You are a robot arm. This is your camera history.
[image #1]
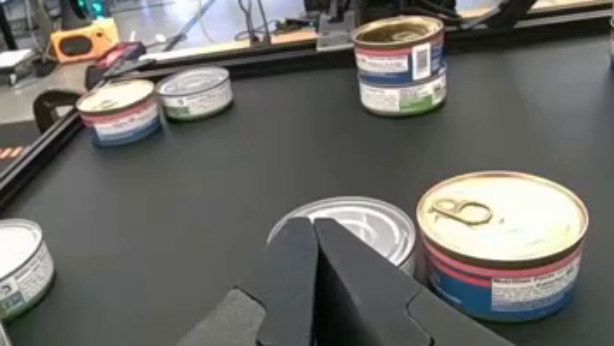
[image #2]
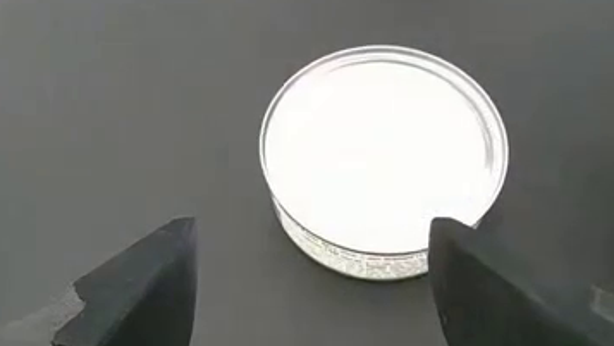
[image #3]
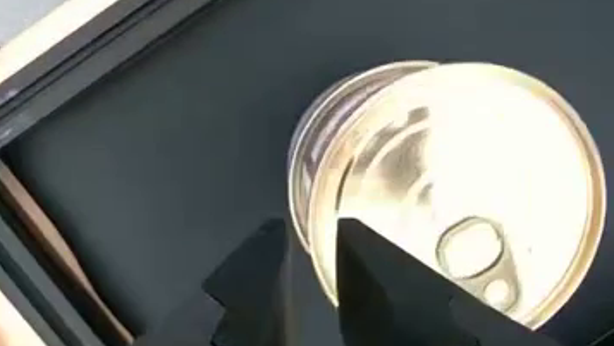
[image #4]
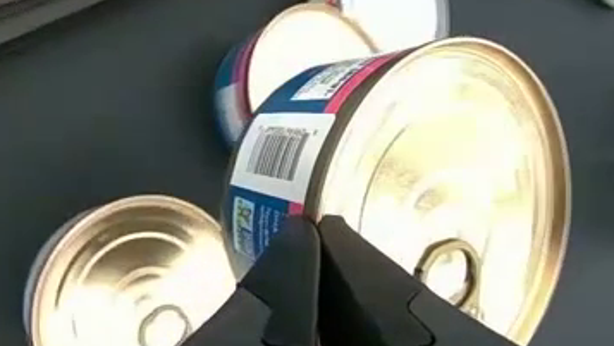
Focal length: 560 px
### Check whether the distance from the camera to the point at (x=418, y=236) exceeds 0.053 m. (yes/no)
Yes.

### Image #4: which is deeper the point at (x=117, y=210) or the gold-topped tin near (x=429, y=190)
point at (x=117, y=210)

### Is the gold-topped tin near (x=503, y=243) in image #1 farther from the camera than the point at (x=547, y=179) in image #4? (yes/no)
Yes.

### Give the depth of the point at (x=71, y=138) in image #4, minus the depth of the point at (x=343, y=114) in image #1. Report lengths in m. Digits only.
-0.331

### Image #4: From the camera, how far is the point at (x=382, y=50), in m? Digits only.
0.311

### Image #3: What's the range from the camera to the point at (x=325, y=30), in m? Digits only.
0.230

